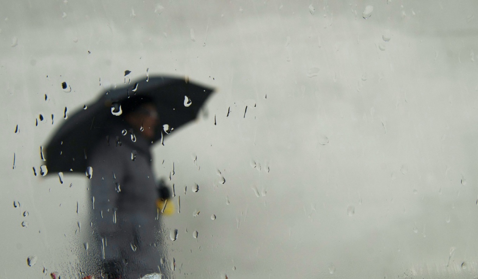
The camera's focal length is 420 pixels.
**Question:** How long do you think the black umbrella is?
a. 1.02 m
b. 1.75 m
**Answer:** a. 1.02 m

